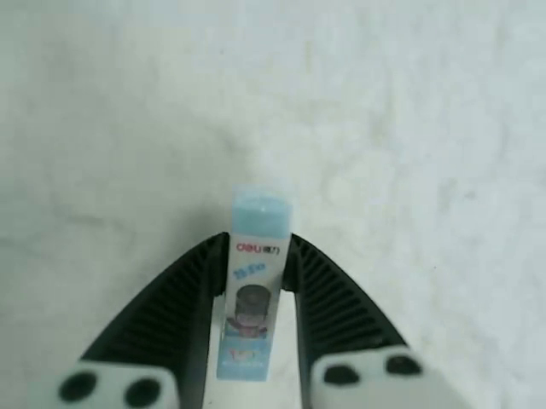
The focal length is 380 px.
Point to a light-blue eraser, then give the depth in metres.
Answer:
[255, 281], 0.124 metres

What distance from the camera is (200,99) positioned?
14.5 centimetres

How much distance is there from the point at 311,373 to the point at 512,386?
111mm

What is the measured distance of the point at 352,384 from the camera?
7.5 centimetres

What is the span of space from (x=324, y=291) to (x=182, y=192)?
6.8 centimetres

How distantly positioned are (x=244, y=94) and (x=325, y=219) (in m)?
0.057

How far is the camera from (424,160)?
5.80 inches

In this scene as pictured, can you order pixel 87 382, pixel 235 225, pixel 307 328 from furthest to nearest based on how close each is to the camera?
pixel 235 225, pixel 307 328, pixel 87 382

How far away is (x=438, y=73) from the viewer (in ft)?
0.482

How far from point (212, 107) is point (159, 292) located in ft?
0.243

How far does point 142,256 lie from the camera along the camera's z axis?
14.5cm

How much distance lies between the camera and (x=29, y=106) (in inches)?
5.54

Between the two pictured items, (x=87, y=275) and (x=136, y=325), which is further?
(x=87, y=275)

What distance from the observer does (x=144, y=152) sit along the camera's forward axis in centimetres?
14.5

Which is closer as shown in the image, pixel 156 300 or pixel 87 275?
pixel 156 300

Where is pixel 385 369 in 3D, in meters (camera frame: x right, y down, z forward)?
(0.021, 0.033, 0.078)

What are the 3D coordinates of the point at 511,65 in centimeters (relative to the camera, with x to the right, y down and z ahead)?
(8.8, -5.3, 14.7)

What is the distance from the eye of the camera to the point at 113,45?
14.3 cm
